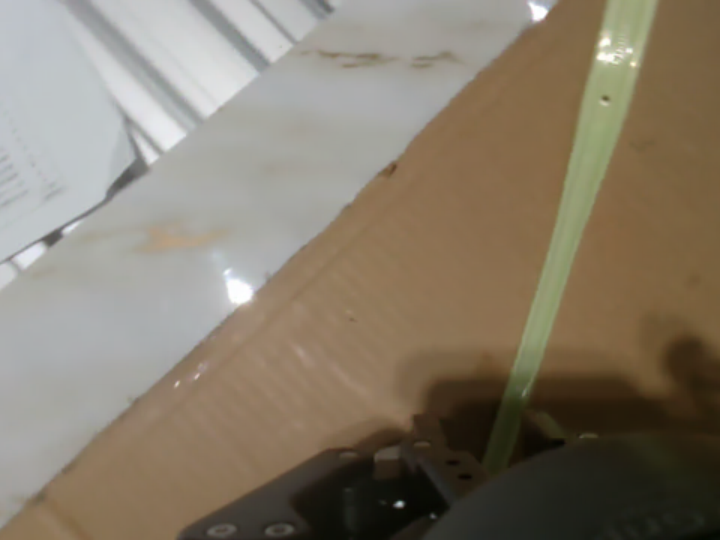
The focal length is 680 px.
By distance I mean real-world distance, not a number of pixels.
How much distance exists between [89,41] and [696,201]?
0.32m

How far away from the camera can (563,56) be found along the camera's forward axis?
0.35m

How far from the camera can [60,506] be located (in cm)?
31.3

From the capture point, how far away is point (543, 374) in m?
0.33

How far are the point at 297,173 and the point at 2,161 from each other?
144mm

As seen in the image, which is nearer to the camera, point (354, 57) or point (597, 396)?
point (597, 396)

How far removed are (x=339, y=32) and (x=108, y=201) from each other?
145mm

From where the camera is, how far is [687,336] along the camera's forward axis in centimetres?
33.2

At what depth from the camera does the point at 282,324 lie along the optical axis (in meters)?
0.33

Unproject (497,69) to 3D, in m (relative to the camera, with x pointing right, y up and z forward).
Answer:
(0.070, 0.103, 0.349)

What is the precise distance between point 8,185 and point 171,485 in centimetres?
16.5

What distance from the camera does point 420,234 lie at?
334 millimetres

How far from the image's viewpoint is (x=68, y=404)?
320mm

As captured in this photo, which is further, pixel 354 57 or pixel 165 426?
pixel 354 57

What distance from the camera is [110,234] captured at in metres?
0.33

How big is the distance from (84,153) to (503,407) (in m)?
0.24

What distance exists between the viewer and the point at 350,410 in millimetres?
322

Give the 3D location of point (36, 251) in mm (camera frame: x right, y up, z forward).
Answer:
(-157, 9, 332)

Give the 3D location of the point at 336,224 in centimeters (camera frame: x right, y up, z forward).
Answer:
(-1.2, 2.3, 33.5)

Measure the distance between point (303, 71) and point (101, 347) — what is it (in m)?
0.17
